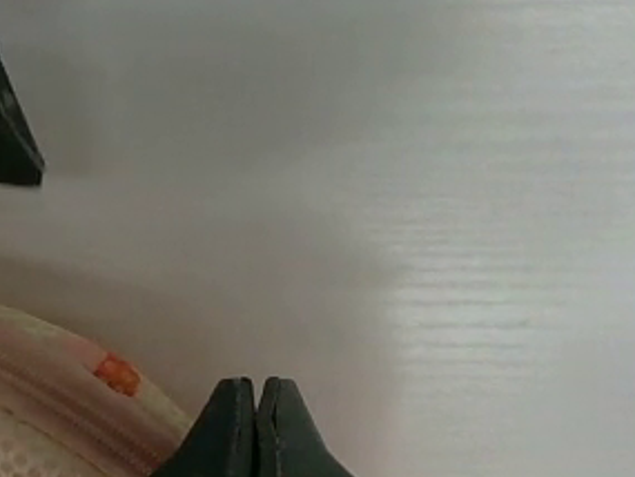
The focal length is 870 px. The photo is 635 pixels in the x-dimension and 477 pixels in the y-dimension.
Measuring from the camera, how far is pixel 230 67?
0.577 ft

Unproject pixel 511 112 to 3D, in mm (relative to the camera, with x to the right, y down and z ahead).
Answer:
(38, -25, 177)

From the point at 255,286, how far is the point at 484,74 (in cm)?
6.7

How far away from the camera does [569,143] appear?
0.179 metres

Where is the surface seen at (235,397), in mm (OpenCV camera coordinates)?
(-13, 24, 131)

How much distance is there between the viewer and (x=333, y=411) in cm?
21.0

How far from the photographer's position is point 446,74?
174mm

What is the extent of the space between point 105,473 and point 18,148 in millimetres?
55

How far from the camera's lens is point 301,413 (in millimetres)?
125

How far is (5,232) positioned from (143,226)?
33mm

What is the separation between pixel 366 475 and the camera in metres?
0.218

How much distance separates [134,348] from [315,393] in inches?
1.76

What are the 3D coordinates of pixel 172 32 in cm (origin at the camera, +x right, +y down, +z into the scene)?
(-2.9, -4.1, 17.3)

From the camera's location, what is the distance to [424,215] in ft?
0.613

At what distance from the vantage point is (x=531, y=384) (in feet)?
0.667

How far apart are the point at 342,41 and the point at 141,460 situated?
88mm

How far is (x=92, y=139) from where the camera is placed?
18.4 cm
